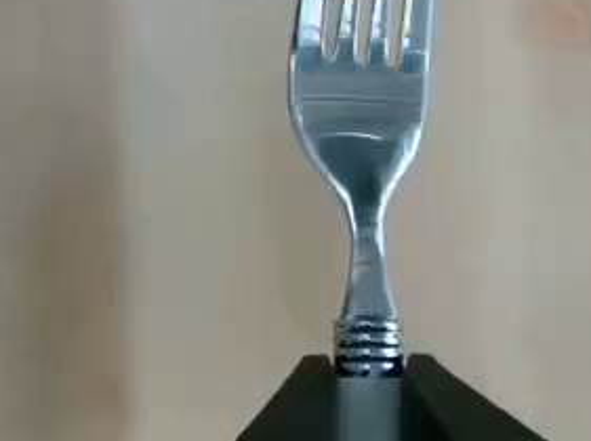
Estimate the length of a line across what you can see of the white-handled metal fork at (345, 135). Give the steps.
True span ≈ 1.9 cm
Opposite edges: (297, 132), (417, 141)
Span in the image = √((417 − 297)² + (141 − 132)²) = 120 px
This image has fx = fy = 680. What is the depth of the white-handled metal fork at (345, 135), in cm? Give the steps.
Distance from the camera = focal length × true span ÷ span in the image = 680 × 1.9 ÷ 120 = 10.8 cm
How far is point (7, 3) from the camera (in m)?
0.132
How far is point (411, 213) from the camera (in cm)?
15.2
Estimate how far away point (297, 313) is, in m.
0.146
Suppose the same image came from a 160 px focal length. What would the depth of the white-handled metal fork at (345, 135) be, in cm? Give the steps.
Distance from the camera = focal length × true span ÷ span in the image = 160 × 1.9 ÷ 120 = 2.5 cm
